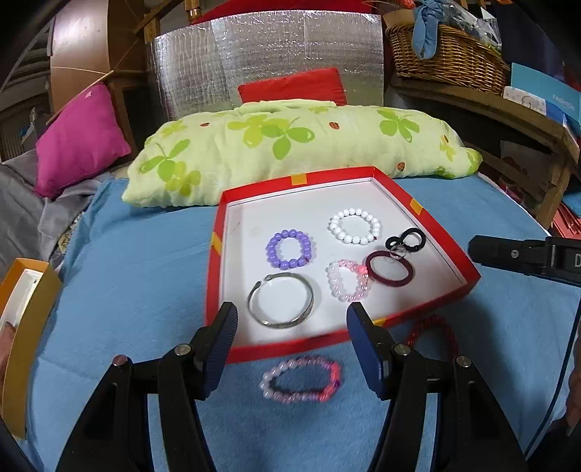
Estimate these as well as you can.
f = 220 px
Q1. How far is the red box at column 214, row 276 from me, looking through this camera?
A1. approximately 220 mm

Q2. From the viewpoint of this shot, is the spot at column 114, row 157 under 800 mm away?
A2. yes

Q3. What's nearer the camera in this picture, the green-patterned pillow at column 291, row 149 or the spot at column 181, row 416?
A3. the spot at column 181, row 416

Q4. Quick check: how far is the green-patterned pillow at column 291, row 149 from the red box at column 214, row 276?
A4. approximately 243 mm

